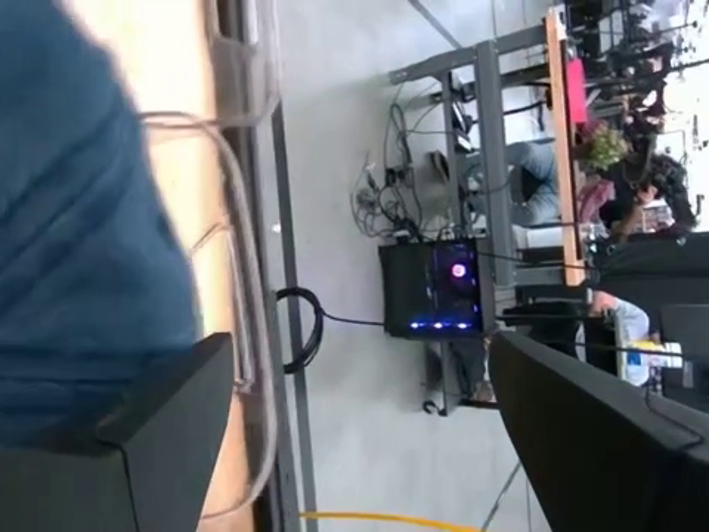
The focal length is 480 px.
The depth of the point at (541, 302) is 2.66 m.
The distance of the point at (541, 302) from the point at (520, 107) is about 1.23 m.
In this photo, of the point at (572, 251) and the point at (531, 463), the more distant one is the point at (572, 251).
